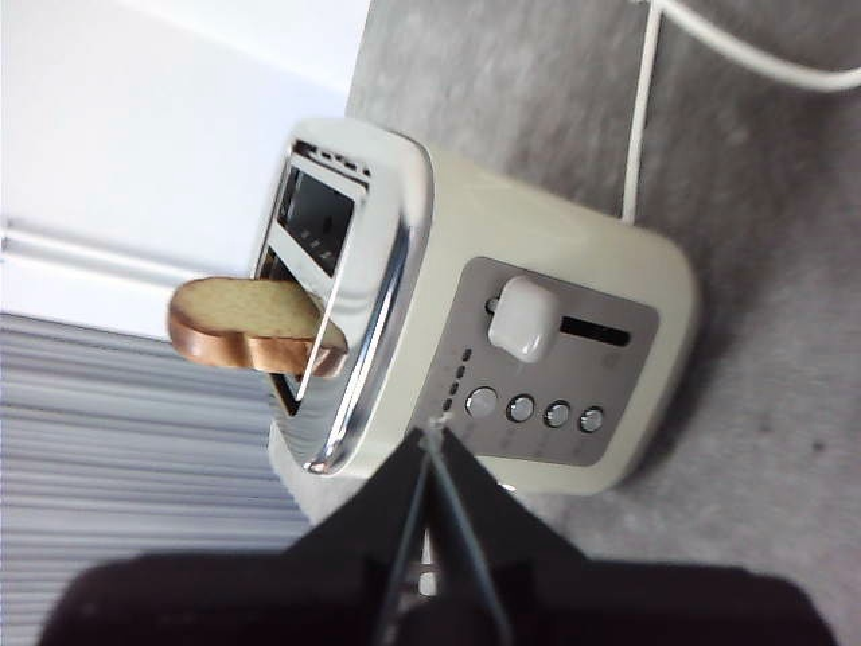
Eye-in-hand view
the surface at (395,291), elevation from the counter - 0.177 metres
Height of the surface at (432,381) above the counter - 0.150 metres
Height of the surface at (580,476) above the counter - 0.050 metres
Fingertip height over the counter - 0.198 metres
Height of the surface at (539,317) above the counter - 0.132 metres
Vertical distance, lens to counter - 0.269 metres
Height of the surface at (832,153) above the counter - 0.000 metres
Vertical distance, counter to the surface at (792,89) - 0.000 metres
